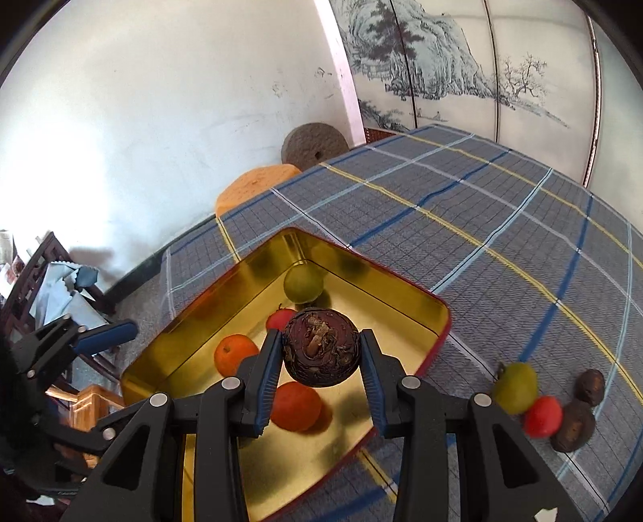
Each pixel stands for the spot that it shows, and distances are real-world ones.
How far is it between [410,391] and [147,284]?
1.902 meters

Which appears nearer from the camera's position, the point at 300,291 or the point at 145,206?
the point at 300,291

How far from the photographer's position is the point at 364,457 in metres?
0.133

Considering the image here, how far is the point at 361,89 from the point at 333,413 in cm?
172.5

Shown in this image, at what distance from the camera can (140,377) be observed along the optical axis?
0.179 meters

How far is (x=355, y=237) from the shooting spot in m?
0.282

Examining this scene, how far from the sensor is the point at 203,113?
110.1 cm

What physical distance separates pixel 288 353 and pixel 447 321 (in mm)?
97

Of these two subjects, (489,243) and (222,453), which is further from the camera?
(489,243)

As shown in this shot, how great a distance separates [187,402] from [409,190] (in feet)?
1.121

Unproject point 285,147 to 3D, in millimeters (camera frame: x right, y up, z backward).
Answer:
(-212, 786, -1403)

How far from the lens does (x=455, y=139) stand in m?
0.425

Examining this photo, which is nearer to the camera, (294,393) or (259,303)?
(294,393)

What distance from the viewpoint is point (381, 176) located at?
364 mm

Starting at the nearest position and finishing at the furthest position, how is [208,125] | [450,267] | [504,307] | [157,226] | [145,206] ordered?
[504,307] → [450,267] → [208,125] → [145,206] → [157,226]

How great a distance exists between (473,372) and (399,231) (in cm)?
17.3

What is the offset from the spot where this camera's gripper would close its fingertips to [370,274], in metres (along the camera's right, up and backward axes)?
(0.039, 0.035, -0.064)

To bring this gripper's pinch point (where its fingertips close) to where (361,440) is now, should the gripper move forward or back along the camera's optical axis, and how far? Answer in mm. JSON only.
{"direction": "back", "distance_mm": 25}

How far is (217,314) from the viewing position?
228 mm

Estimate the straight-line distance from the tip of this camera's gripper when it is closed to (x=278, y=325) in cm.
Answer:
7.2

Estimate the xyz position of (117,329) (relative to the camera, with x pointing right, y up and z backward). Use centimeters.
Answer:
(-15.1, -4.3, -13.6)

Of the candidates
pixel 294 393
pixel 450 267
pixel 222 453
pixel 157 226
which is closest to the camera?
pixel 222 453

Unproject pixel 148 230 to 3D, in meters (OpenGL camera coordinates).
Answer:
(-1.141, 0.281, -1.344)

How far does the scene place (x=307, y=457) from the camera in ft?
0.465

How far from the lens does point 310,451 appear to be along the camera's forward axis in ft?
0.474

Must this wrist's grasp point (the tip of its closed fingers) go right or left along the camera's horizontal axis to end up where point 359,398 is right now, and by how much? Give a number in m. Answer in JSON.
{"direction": "right", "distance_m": 0.028}

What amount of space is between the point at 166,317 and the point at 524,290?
1.334 ft
